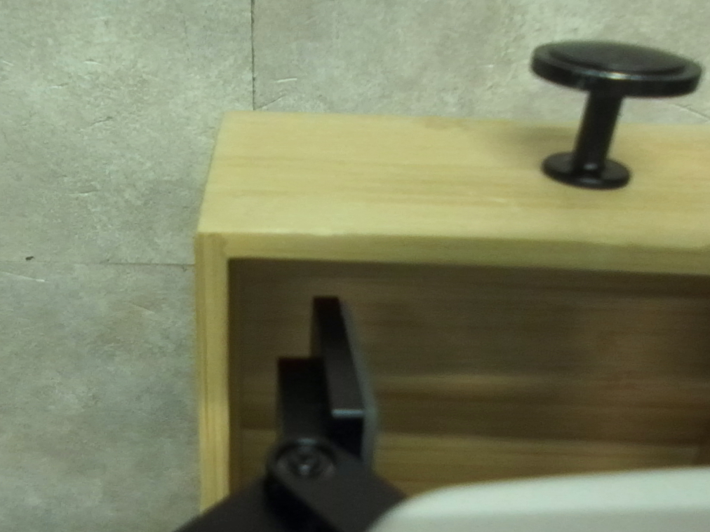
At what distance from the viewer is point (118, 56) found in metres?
0.259

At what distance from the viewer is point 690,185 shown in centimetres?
16.6

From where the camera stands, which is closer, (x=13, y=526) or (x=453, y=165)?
(x=453, y=165)

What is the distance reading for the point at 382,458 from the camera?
0.793 ft

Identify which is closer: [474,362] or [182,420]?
[474,362]

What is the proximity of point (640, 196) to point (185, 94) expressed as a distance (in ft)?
0.550

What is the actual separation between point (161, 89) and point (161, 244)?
6.4 centimetres

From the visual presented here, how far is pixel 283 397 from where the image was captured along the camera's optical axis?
126mm

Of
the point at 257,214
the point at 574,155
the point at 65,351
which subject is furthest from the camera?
the point at 65,351

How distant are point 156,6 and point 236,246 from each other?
15.4 cm

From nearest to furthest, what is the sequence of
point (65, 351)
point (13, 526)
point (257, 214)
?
point (257, 214)
point (65, 351)
point (13, 526)

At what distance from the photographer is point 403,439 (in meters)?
0.239

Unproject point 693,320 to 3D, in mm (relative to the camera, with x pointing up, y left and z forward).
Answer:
(-16, -93, 223)

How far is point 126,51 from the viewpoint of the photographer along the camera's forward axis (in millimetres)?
259

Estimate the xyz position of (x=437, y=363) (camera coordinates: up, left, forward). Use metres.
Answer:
(-0.029, -0.024, 0.225)

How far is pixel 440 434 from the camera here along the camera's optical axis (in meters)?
0.239

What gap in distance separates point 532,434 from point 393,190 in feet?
0.399

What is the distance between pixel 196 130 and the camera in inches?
10.83

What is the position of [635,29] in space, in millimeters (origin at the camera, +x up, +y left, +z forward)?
(79, -93, 271)

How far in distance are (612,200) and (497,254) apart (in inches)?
1.28

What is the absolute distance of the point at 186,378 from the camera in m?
0.337

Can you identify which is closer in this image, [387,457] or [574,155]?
[574,155]

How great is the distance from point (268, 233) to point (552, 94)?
18.1cm
